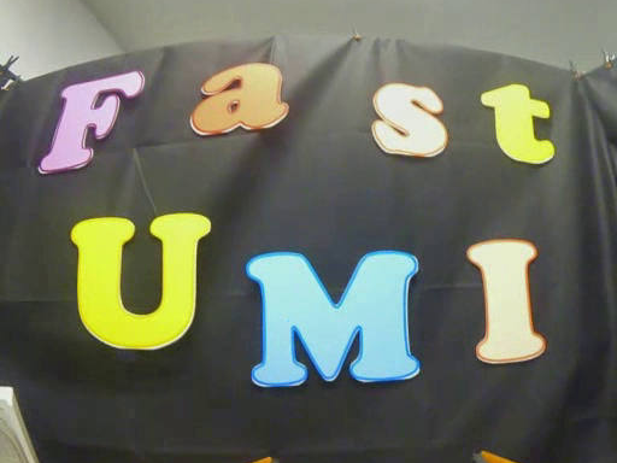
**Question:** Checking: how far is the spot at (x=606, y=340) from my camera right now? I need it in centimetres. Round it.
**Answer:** 67 centimetres.

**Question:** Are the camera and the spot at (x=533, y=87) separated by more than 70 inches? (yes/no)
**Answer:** No.

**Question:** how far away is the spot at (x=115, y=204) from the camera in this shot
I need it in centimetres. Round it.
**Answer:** Estimated at 79 centimetres.

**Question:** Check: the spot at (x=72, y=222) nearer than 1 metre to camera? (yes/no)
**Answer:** Yes.

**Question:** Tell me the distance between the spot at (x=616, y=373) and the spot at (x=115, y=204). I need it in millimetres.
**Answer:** roughly 1225 millimetres

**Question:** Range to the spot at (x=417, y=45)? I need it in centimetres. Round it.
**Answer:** It's 98 centimetres away.

